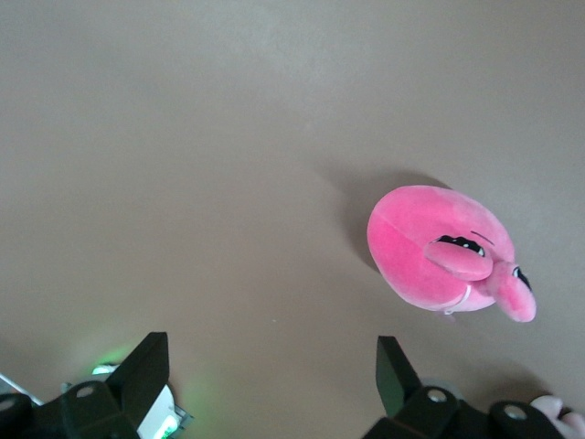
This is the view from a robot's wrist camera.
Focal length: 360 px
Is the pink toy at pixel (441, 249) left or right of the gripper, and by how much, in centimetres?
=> right by 15.4 centimetres
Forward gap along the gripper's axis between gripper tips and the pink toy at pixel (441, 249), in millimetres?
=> roughly 184 millimetres
